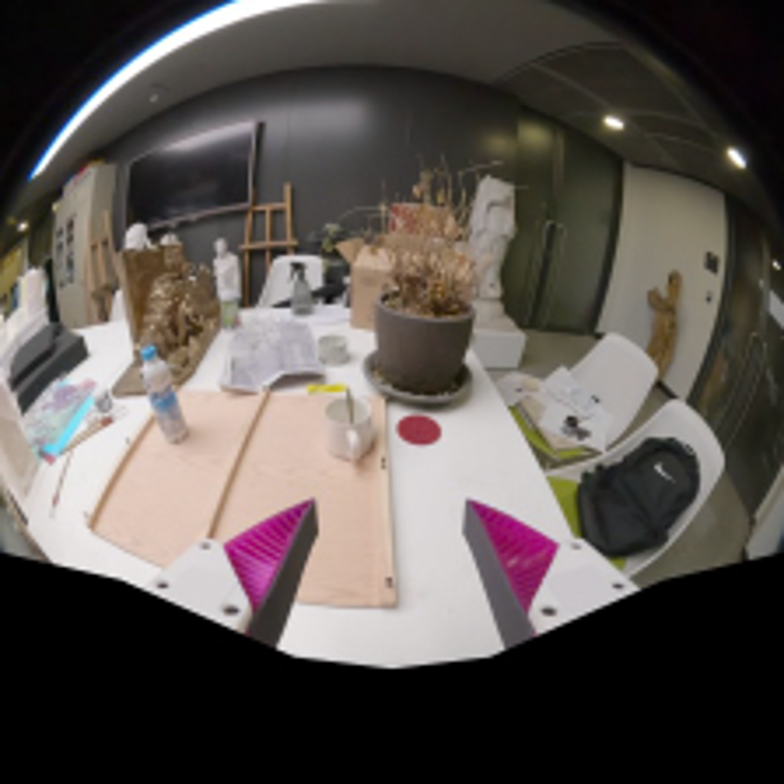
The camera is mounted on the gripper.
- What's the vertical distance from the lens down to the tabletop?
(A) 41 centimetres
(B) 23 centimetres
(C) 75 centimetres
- (A)
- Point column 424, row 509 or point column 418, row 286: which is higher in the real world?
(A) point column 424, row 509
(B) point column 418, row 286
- (B)
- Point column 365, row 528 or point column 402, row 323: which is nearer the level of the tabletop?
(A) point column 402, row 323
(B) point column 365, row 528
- (B)
